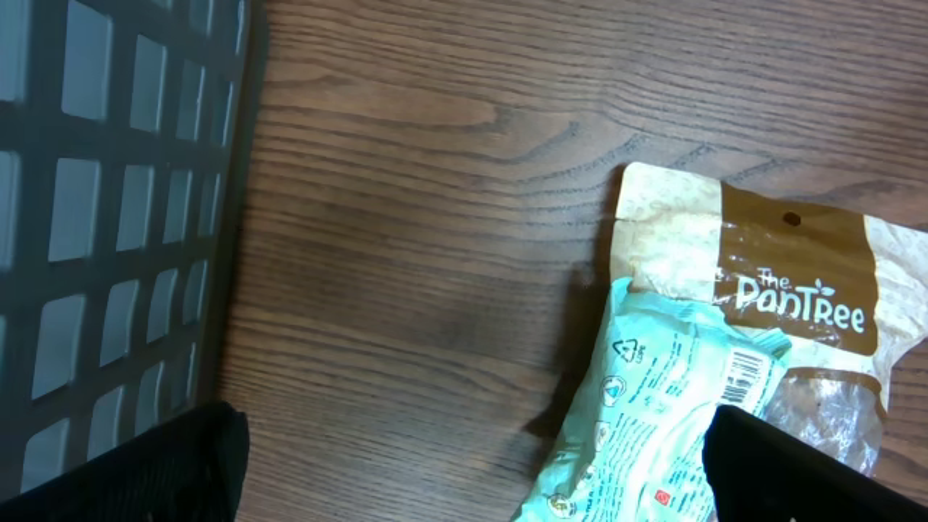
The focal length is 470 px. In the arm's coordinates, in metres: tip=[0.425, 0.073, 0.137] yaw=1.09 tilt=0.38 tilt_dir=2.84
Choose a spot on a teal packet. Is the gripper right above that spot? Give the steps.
Teal packet: pixel (654, 421)
Spot straight below the gripper: (483, 305)
Offset right in the image ≈ 0.071 m
Offset up in the image ≈ -0.036 m
Image right, in the arm's axes = (cos(yaw), sin(yaw)) = (cos(1.09), sin(1.09)) = (0.462, 0.887)
Image up, in the arm's axes = (-sin(yaw), cos(yaw)) = (-0.887, 0.462)
Move = offset right × image right + offset up × image up = 0.071 × (0.462, 0.887) + (-0.036) × (-0.887, 0.462) = (0.065, 0.046) m
Target = tip + move = (0.425, 0.073) + (0.065, 0.046) = (0.490, 0.119) m
Length of the move = √(0.065² + 0.046²) = 0.080 m
Lined up (within 0.02 m)? 0.080 ≥ 0.02, so no
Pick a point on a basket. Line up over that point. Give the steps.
Basket: pixel (100, 218)
Spot straight below the gripper: (483, 305)
Offset right in the image ≈ -0.102 m
Offset up in the image ≈ 0.042 m
Image right, in the arm's axes = (cos(yaw), sin(yaw)) = (cos(1.09), sin(1.09)) = (0.462, 0.887)
Image up, in the arm's axes = (-sin(yaw), cos(yaw)) = (-0.887, 0.462)
Move = offset right × image right + offset up × image up = -0.102 × (0.462, 0.887) + 0.042 × (-0.887, 0.462) = (-0.084, -0.071) m
Target = tip + move = (0.425, 0.073) + (-0.084, -0.071) = (0.341, 0.002) m
Length of the move = √((-0.084)² + (-0.071)²) = 0.110 m
Already lined up (within 0.02 m)? 0.110 ≥ 0.02, so no
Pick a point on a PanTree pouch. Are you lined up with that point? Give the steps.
PanTree pouch: pixel (812, 290)
Spot straight below the gripper: (483, 305)
Offset right in the image ≈ 0.137 m
Offset up in the image ≈ 0.015 m
Image right, in the arm's axes = (cos(yaw), sin(yaw)) = (cos(1.09), sin(1.09)) = (0.462, 0.887)
Image up, in the arm's axes = (-sin(yaw), cos(yaw)) = (-0.887, 0.462)
Move = offset right × image right + offset up × image up = 0.137 × (0.462, 0.887) + 0.015 × (-0.887, 0.462) = (0.050, 0.128) m
Target = tip + move = (0.425, 0.073) + (0.050, 0.128) = (0.475, 0.201) m
Length of the move = √(0.050² + 0.128²) = 0.137 m
Lined up (within 0.02 m)? 0.137 ≥ 0.02, so no
